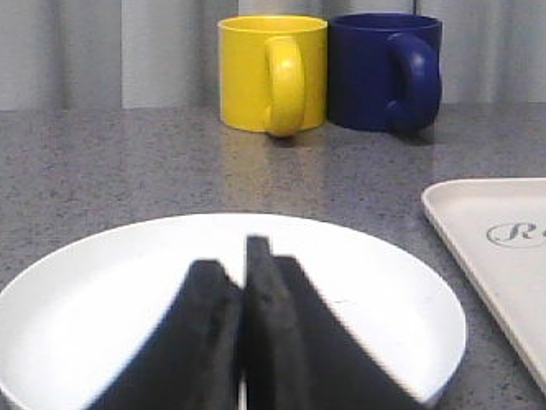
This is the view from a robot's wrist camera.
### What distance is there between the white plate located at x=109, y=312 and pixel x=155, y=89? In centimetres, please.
37.4 cm

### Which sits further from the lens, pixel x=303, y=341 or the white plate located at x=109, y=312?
The white plate located at x=109, y=312

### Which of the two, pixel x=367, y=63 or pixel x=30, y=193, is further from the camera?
Pixel x=367, y=63

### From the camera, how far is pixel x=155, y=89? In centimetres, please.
70.2 cm

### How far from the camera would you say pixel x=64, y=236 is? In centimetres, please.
44.4 cm

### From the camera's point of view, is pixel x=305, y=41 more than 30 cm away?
Yes

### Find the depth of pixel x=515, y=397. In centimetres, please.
30.6 cm

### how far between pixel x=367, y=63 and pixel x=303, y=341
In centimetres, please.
53.7 cm

